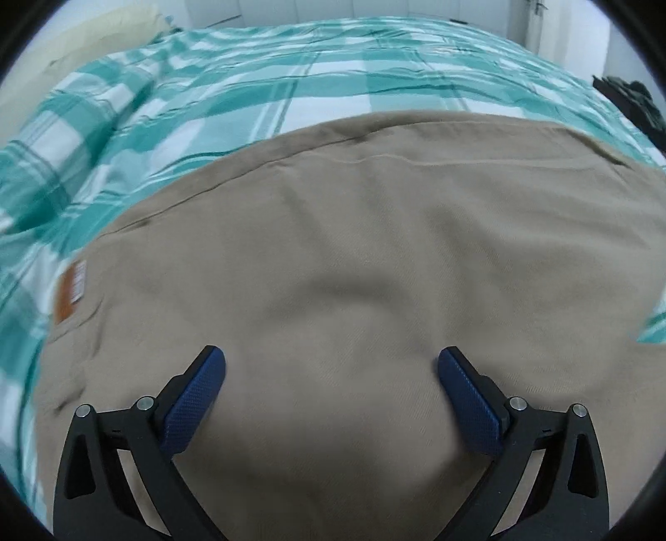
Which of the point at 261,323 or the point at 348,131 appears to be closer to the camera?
the point at 261,323

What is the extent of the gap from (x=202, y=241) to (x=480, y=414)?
15.5 cm

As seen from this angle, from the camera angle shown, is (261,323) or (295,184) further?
(295,184)

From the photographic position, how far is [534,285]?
0.103 m

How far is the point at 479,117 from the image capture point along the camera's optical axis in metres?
0.173

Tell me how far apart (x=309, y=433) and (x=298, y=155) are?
0.160m

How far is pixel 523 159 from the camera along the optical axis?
0.478ft

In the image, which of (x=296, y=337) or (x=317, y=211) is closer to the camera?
(x=296, y=337)

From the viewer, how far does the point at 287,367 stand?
10.6 cm

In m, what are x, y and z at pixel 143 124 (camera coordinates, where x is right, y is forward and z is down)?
(-0.301, 0.278, -0.244)

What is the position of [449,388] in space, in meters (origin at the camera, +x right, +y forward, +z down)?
(0.047, 0.085, 0.044)

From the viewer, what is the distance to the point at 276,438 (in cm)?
8.9

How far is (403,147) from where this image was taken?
15.3 cm

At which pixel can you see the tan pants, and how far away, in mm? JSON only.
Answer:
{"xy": [374, 249], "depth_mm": 126}

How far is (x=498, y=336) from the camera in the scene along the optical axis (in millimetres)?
97

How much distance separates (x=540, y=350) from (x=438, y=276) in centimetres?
6.6

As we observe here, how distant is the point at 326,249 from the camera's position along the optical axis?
12.9 cm

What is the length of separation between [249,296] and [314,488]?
95mm
